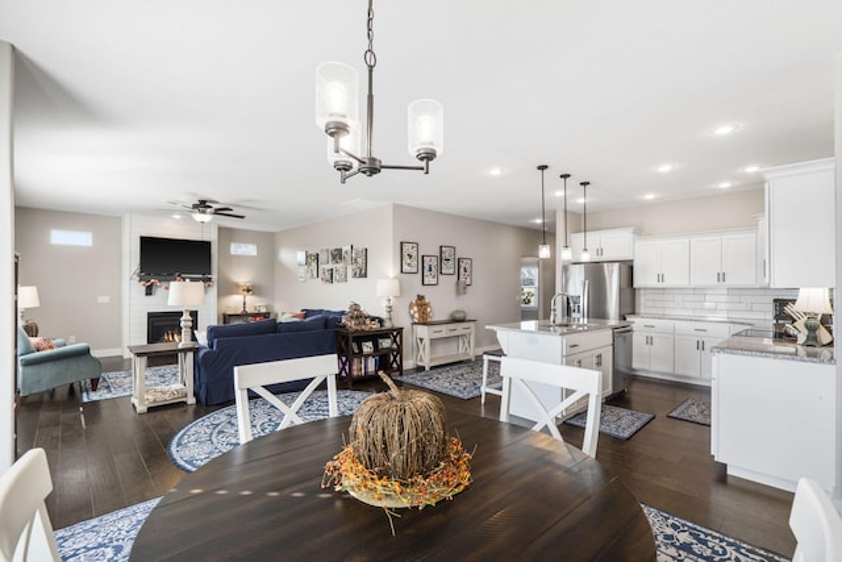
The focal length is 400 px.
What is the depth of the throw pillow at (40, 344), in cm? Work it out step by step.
Edges: (31, 344), (54, 343)
True size ≈ 27.9 cm
Size in the image = sqrt((54 - 31)^2 + (344 - 343)^2) = 23 px
Distance = focal length * true size / size in the image = 400 * 27.9 / 23 = 485.2 cm
